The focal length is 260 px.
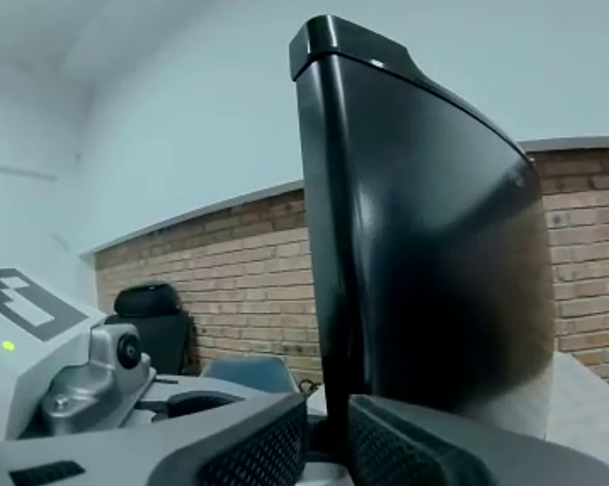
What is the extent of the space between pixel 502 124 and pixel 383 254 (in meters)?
0.847

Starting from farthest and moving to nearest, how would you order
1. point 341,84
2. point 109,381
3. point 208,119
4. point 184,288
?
point 184,288, point 208,119, point 341,84, point 109,381

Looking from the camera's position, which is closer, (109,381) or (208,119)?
(109,381)

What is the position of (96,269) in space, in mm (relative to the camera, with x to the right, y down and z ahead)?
(-1915, 200, 2033)

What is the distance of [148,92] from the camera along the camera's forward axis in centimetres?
152.4

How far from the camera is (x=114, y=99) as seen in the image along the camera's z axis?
1.820m

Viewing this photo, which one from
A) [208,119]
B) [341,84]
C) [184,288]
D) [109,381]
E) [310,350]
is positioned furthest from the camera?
[184,288]

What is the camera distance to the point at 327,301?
0.117 m

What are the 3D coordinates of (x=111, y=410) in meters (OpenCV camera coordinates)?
(-0.087, 0.070, 0.086)

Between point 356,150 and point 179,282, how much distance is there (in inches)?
59.61

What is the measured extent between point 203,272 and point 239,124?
0.751m

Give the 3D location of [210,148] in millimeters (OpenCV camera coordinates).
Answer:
(-443, -445, 1164)

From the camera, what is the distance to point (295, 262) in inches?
41.97

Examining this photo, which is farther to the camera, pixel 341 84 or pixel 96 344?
pixel 341 84

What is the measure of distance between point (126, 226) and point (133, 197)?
0.188m

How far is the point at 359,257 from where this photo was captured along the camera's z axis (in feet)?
0.371

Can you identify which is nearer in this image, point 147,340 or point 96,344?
point 96,344

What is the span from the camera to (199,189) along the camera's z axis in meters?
1.172

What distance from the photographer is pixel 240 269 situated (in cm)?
119.8

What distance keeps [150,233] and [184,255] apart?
0.408 meters

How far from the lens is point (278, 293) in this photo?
1.093 meters

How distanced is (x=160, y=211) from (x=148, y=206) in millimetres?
134

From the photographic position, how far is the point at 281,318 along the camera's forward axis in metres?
1.075
